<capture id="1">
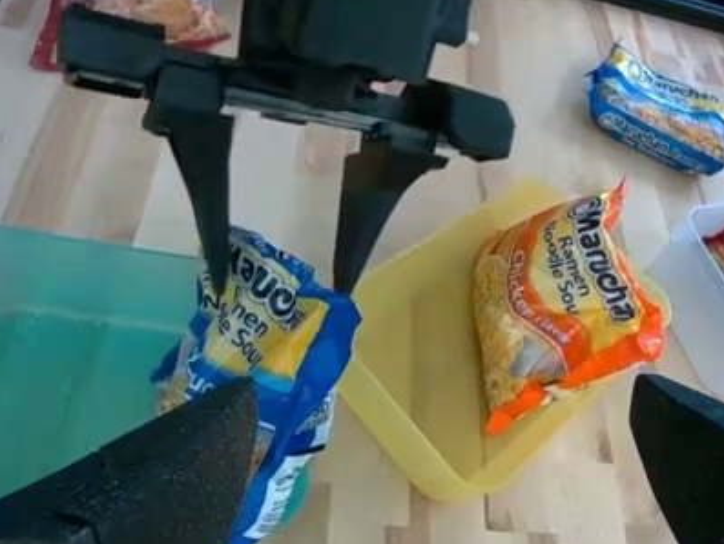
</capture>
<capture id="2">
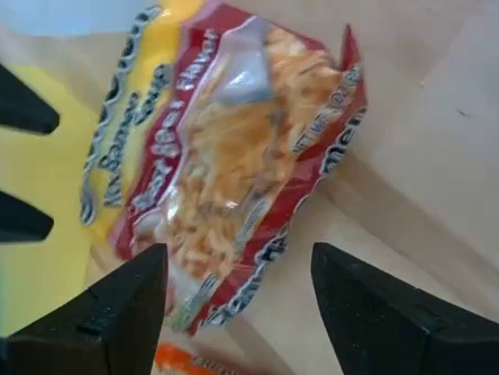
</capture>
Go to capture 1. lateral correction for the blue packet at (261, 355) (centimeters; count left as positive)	+6
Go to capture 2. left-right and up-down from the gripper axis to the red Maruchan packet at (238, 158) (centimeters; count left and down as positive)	[+0, -3]
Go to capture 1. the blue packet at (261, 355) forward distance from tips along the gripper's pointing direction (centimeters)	11
